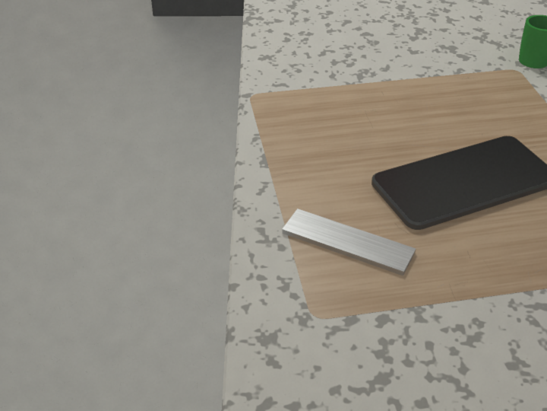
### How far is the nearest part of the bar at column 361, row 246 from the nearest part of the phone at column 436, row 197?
23 millimeters

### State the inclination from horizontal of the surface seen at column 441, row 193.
0°

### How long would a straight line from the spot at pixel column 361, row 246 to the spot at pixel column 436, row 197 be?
86 millimeters

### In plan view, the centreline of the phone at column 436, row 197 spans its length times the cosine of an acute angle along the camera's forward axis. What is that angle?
66°

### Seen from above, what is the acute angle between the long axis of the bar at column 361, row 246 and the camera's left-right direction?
27°

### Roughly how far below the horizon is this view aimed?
41°

